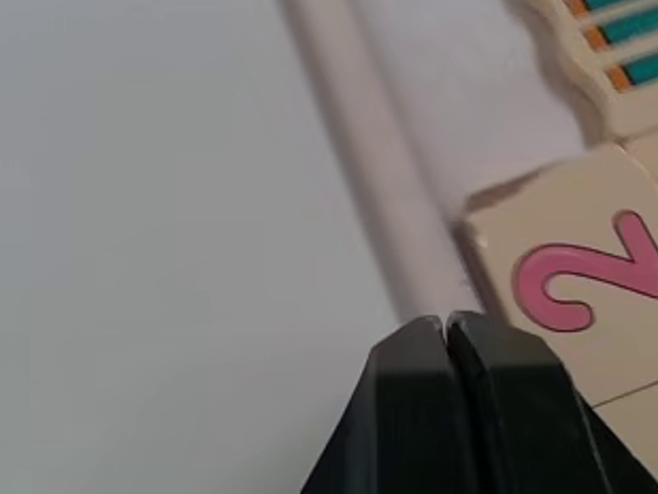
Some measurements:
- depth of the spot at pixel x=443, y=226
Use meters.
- 0.127 m.
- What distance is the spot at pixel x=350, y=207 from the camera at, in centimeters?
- 13.1 cm.
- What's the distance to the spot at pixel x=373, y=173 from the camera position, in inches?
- 5.2 in.
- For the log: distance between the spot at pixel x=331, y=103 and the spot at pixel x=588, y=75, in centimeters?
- 4.2 cm.
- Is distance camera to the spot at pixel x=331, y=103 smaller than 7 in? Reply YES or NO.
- YES.
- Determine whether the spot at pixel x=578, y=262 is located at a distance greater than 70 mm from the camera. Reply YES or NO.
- YES.
